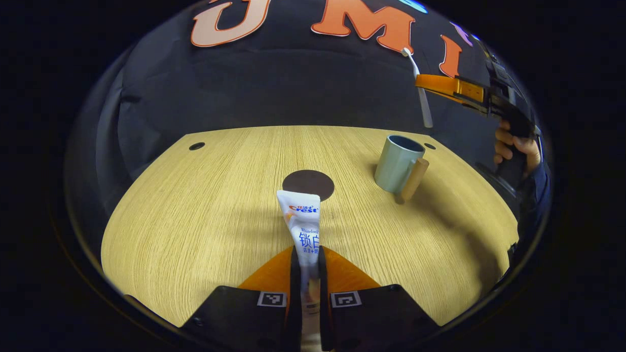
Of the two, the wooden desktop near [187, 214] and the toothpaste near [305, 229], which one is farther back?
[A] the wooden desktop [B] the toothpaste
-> A
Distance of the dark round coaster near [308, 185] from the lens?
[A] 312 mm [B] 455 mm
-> A
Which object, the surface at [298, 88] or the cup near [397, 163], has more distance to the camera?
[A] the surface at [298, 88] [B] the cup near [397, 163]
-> A
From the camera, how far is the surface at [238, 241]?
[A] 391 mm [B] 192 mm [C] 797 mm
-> B
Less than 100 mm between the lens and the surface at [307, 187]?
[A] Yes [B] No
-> B
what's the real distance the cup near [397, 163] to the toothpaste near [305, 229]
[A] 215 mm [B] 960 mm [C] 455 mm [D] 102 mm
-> A
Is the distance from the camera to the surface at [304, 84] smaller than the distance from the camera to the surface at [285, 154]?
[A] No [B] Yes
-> A
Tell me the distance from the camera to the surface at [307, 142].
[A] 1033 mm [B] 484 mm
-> B
